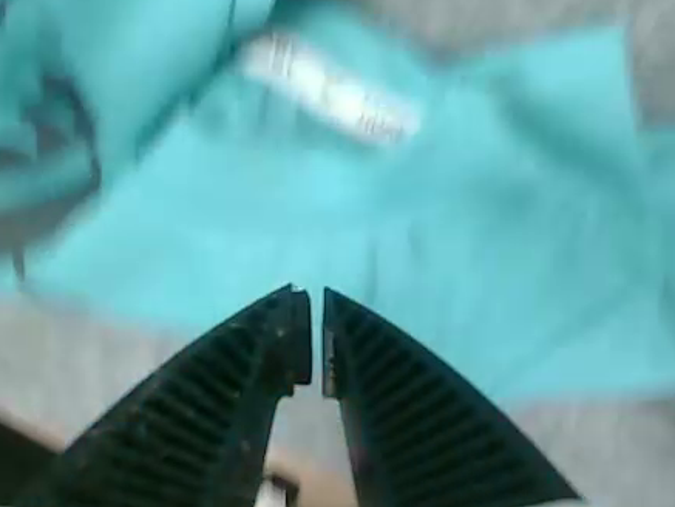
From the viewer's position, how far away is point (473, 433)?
0.317ft

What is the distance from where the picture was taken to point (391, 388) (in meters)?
0.107

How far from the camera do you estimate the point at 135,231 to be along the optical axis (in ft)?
0.677

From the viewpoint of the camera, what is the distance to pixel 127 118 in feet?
0.604

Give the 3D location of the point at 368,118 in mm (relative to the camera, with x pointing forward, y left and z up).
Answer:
(183, -8, 36)

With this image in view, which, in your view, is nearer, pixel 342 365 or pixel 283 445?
pixel 342 365

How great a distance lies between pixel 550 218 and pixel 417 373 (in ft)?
0.345

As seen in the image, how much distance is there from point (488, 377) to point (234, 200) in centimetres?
10.2

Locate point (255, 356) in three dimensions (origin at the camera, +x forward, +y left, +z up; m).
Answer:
(0.111, 0.013, -0.016)

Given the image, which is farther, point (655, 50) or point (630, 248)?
point (630, 248)

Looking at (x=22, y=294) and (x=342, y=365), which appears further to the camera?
(x=22, y=294)

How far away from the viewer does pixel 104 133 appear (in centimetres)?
18.9

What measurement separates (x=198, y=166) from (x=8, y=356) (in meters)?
0.104

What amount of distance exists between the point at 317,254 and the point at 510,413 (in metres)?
0.091

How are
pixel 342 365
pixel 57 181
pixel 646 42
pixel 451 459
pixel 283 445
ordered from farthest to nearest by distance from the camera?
pixel 283 445, pixel 57 181, pixel 646 42, pixel 342 365, pixel 451 459

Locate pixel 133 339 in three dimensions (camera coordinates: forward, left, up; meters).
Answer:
(0.233, 0.067, -0.028)

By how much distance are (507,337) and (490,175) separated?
59 mm

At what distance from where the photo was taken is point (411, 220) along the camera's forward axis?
0.202 metres

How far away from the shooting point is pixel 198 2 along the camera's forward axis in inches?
6.42

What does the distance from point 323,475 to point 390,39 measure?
0.171 m

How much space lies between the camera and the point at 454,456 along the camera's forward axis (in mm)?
93

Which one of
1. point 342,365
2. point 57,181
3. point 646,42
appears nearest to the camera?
point 342,365

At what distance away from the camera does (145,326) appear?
9.05 inches
